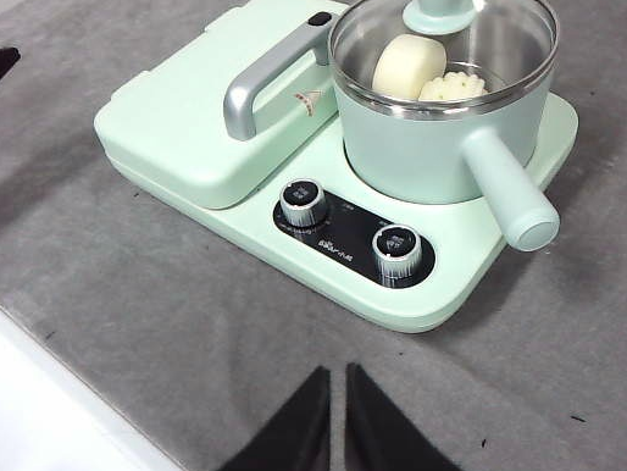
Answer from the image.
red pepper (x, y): not visible
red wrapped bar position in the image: no red wrapped bar in this image
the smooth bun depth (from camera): 41.0cm
